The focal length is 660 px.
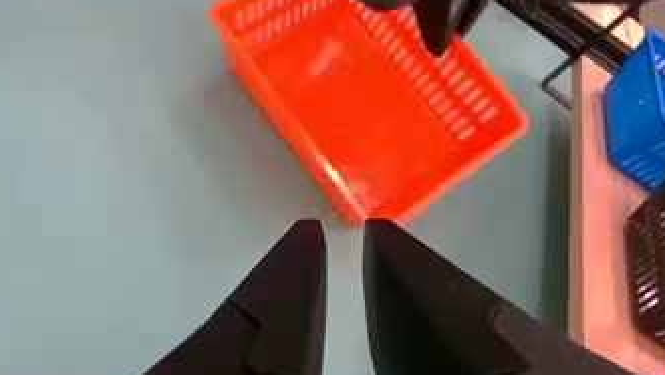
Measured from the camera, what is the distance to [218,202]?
1.110 feet

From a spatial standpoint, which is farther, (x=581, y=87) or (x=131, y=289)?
(x=581, y=87)

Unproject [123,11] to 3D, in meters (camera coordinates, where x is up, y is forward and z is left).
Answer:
(0.102, 0.368, 0.121)

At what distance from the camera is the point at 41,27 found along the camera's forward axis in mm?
334

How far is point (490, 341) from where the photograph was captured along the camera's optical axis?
0.223ft

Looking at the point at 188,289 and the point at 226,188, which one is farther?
the point at 226,188

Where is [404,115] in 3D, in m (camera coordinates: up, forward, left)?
(0.046, 0.419, -0.045)

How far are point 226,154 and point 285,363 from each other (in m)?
0.30

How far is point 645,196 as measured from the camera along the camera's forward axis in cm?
47.8

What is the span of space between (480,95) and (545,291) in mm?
134

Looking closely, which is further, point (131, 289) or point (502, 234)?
point (502, 234)

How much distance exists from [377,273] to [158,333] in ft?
0.71

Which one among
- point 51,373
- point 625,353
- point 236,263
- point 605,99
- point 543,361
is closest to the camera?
point 543,361

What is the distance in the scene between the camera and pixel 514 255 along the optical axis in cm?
44.0

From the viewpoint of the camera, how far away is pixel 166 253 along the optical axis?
308 millimetres

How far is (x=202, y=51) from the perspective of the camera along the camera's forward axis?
1.263 feet

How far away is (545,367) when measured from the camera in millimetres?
62

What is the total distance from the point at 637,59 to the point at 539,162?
0.341 feet

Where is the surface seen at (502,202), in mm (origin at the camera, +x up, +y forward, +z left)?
(-10, 461, -116)

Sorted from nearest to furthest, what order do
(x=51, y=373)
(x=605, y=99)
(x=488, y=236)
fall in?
1. (x=51, y=373)
2. (x=488, y=236)
3. (x=605, y=99)

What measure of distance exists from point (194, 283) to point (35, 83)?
12.6 cm

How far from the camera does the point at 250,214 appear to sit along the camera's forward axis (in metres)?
0.34

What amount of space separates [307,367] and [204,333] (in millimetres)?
12
